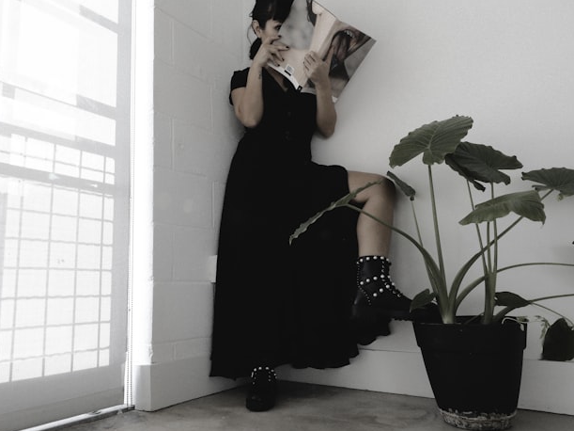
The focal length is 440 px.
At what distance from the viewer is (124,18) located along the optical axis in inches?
59.2

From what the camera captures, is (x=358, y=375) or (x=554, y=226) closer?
(x=554, y=226)

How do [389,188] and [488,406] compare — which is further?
[389,188]

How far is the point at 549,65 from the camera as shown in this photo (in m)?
1.34

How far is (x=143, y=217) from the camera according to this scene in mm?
1414

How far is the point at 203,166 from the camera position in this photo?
162cm

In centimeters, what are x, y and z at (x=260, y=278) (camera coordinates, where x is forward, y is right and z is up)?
(152, -9, -22)

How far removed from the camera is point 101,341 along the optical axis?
50.4 inches

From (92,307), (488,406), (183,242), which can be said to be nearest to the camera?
(488,406)

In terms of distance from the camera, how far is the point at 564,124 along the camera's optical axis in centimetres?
131

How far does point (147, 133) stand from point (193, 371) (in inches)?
32.0

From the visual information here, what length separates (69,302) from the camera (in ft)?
3.93

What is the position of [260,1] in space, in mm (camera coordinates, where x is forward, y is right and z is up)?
(1687, -102, 810)

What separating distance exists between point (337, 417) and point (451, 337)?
40cm

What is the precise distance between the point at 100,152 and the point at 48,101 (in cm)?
20

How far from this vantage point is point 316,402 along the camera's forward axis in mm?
1389

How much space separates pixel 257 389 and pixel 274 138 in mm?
876

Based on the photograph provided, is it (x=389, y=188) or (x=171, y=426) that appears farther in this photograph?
(x=389, y=188)

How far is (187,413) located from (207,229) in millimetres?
633

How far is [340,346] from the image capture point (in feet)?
5.00

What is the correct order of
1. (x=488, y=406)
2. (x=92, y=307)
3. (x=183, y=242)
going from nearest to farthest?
(x=488, y=406) → (x=92, y=307) → (x=183, y=242)

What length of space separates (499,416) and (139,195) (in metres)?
1.21

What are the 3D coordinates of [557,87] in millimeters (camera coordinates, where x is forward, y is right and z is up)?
(1326, 800, 378)
